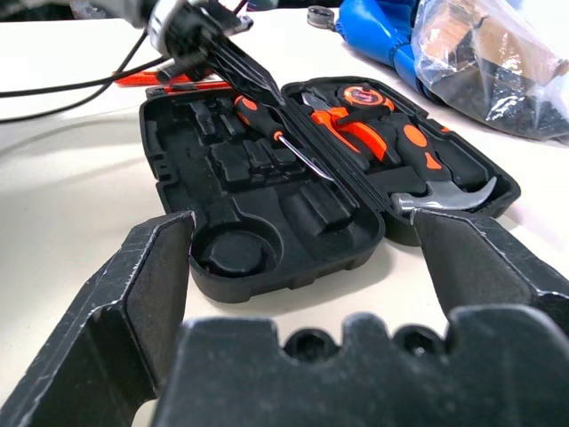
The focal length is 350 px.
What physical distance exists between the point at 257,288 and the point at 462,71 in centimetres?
37.1

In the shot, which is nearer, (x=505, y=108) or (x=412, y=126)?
(x=412, y=126)

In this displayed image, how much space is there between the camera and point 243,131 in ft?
1.135

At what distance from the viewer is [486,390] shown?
0.039 meters

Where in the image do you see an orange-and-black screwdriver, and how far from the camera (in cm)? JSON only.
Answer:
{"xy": [254, 113], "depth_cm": 35.2}

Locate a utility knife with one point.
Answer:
(194, 87)

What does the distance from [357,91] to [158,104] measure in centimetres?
22.8

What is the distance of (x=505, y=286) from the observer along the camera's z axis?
0.205ft

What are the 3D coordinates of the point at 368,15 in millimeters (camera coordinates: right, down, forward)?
(137, -305, 536)

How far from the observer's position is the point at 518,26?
1.396ft

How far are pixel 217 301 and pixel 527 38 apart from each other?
0.485m

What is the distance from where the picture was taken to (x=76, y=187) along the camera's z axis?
28.0 centimetres

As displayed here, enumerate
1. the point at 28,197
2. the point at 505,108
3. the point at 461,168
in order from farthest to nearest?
the point at 505,108 → the point at 461,168 → the point at 28,197

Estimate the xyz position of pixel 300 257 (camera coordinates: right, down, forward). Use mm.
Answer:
(14, 30, 234)

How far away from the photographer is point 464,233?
74 millimetres

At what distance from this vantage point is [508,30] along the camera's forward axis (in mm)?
428

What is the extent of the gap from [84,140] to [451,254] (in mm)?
342

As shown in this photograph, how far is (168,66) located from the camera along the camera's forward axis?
0.976ft

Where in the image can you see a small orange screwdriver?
(153,77)

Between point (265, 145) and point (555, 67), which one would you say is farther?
point (555, 67)
